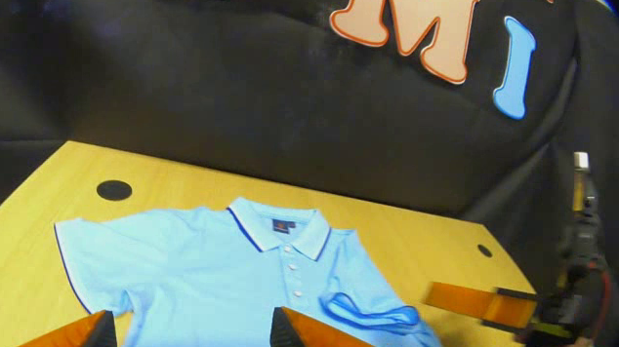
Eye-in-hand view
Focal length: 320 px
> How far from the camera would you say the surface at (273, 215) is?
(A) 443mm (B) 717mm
(A) 443mm
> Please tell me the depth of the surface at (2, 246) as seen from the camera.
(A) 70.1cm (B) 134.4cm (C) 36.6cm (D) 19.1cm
(D) 19.1cm
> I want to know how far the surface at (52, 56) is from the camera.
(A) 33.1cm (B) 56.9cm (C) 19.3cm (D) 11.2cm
(A) 33.1cm
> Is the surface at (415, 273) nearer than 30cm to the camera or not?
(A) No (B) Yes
(A) No
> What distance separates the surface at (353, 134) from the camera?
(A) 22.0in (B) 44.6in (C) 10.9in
(A) 22.0in
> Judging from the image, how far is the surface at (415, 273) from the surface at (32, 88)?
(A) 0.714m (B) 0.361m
(A) 0.714m
